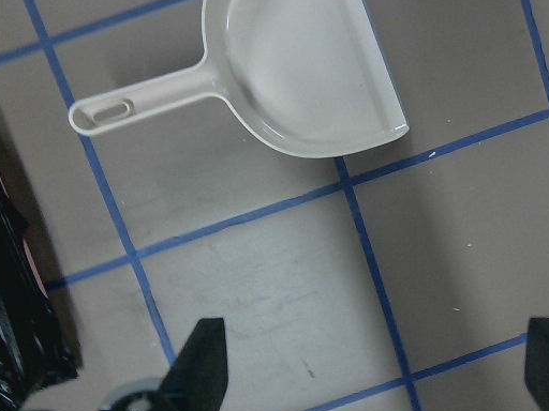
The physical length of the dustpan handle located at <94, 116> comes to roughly 127 millimetres.
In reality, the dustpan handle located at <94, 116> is 30 millimetres wide.
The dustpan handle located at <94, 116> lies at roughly 426 millimetres from the camera.
